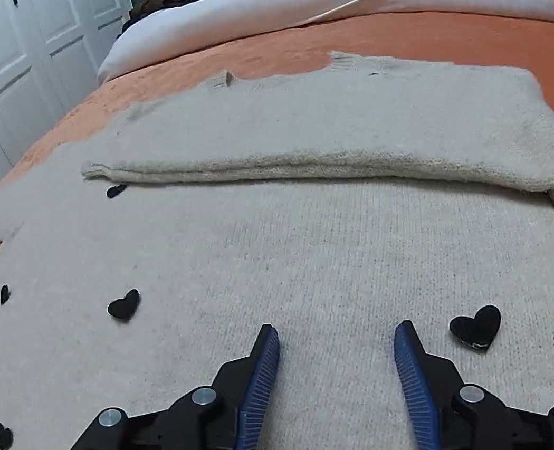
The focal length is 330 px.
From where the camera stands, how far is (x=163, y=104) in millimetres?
372

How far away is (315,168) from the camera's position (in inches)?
7.14

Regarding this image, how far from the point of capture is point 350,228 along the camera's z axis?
0.147 meters

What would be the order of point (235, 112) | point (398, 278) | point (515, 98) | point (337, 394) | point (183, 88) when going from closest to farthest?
point (337, 394)
point (398, 278)
point (515, 98)
point (235, 112)
point (183, 88)

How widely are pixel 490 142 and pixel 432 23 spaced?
21.04 inches

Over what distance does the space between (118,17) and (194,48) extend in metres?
1.356

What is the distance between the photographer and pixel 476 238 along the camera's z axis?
12.2 centimetres

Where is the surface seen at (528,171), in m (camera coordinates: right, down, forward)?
(0.128, -0.032, 0.132)

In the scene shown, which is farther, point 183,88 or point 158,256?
point 183,88

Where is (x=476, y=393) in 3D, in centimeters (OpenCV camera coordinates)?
(4.8, 4.2, 6.2)

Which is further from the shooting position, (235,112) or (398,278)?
(235,112)

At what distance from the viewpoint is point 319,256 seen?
140 mm

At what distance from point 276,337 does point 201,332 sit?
0.034 meters

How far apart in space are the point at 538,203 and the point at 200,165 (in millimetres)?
206

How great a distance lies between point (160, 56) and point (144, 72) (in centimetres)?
8.0

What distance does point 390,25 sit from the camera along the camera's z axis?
51.8 centimetres

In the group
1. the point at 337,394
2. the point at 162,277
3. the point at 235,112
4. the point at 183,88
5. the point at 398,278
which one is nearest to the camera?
the point at 337,394

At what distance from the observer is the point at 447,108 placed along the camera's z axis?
7.73 inches

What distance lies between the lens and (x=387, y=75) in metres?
0.264

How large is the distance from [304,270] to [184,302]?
5.6cm

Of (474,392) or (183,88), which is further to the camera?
(183,88)

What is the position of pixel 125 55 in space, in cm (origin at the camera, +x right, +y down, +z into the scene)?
(-45.1, -48.1, 77.4)

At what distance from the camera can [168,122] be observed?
0.312 meters
